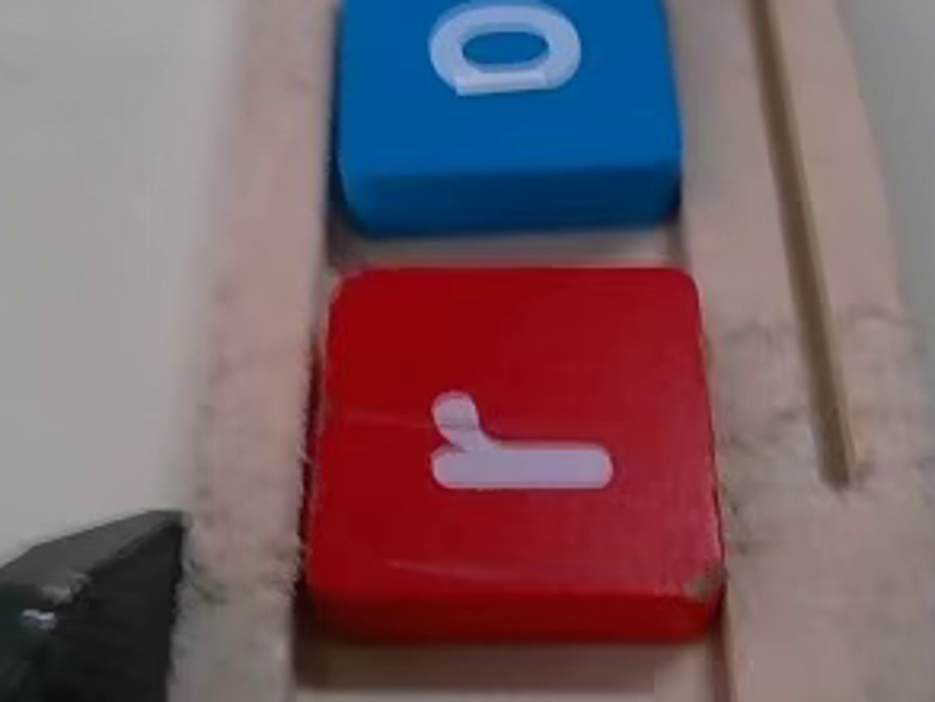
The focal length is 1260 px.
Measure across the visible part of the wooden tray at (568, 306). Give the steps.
True size ~ 5.4 cm
Endpoints: (218, 306), (901, 306)
Size in the image = 901 - 218 = 683 px
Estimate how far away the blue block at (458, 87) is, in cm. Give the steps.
True size ~ 2.8 cm
Endpoints: (340, 92), (672, 80)
Size in the image = sqrt((672 - 340)**2 + (92 - 80)**2) = 332 px
Distance = focal length * true size / size in the image = 1260 * 2.8 / 332 = 10.6 cm
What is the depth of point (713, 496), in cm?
8.9
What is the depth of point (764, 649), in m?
0.086
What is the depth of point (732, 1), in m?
0.114
